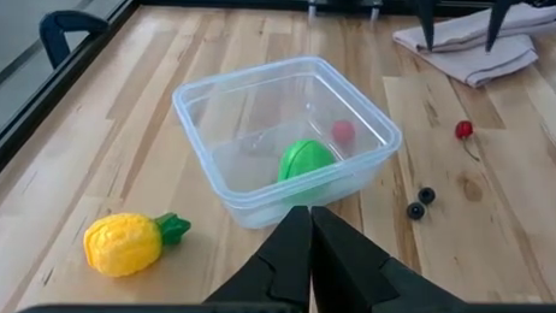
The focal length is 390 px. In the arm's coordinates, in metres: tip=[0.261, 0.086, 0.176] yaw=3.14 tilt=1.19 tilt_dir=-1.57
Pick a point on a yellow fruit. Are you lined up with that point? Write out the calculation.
Yellow fruit: at (126, 237)
Going straight down, the gripper lands: below the picture
Gap right in the picture ≈ -0.126 m
Gap up in the picture ≈ 0.108 m
Picture right, in the arm's axes = (cos(yaw), sin(yaw)) = (cos(3.14), sin(3.14)) = (-1.000, 0.002)
Picture up, in the arm's axes = (-sin(yaw), cos(yaw)) = (-0.002, -1.000)
Move = gap right * picture right + gap up * picture up = -0.126 * (-1.000, 0.002) + 0.108 * (-0.002, -1.000) = (0.126, -0.108) m
New position = tip + move = (0.261, 0.086) + (0.126, -0.108) = (0.387, -0.022) m
Distance to move = sqrt(0.126^2 + (-0.108)^2) = 0.166 m
Lined up (within 0.02 m)? 0.166 >= 0.02, so no
